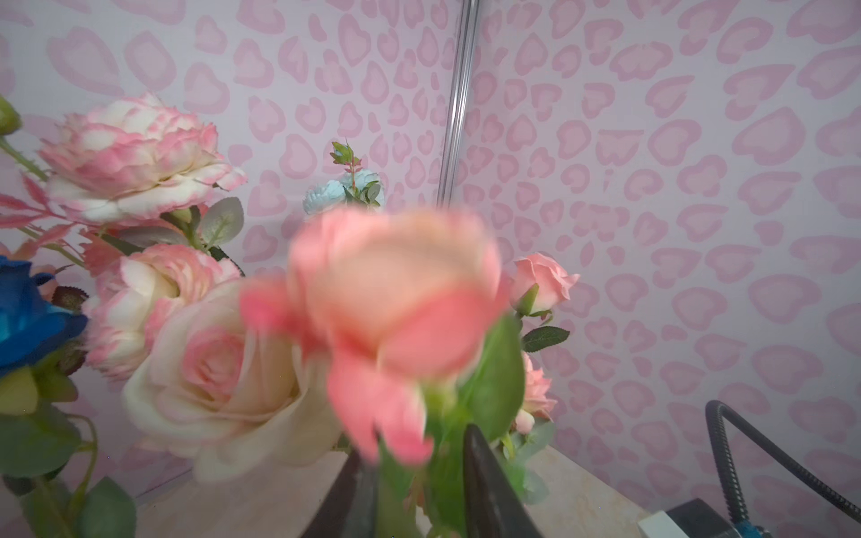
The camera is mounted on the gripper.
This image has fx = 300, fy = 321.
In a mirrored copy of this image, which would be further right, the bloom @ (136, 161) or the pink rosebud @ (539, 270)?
The bloom

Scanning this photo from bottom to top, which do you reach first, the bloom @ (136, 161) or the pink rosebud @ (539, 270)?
The pink rosebud

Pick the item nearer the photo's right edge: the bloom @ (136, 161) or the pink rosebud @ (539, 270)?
The pink rosebud

